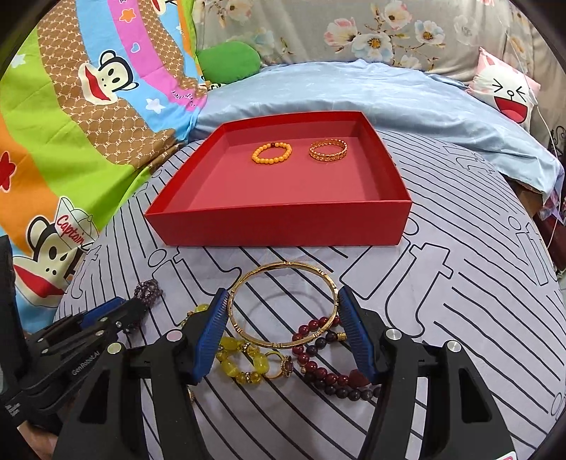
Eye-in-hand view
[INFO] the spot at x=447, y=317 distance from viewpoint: 0.125 metres
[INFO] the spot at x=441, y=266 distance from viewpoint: 0.154 metres
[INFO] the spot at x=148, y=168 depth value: 0.387 metres
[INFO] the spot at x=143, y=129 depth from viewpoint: 0.407 metres
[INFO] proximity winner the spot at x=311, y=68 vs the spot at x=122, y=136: the spot at x=122, y=136
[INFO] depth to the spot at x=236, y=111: 0.453 metres
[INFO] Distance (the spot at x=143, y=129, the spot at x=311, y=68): 0.834 metres
